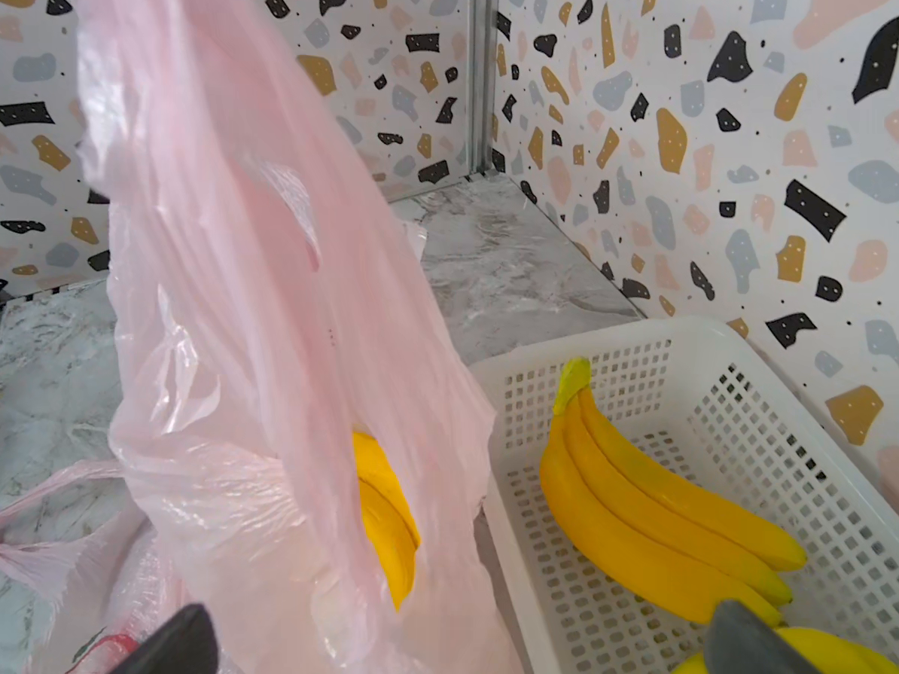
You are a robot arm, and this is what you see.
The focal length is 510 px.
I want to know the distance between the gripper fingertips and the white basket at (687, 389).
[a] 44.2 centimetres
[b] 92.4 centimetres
[a]
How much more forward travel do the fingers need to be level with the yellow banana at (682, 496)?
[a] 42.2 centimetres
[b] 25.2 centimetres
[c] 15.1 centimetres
[b]
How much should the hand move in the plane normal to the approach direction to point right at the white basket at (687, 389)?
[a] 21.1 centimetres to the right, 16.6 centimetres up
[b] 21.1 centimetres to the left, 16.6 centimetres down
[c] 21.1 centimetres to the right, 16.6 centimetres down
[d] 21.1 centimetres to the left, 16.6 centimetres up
[c]
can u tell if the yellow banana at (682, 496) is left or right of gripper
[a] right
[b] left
[a]
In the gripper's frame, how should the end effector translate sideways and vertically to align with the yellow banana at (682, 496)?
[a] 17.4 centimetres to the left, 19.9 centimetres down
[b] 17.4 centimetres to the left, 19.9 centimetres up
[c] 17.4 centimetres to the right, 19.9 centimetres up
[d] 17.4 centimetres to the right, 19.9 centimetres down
[d]
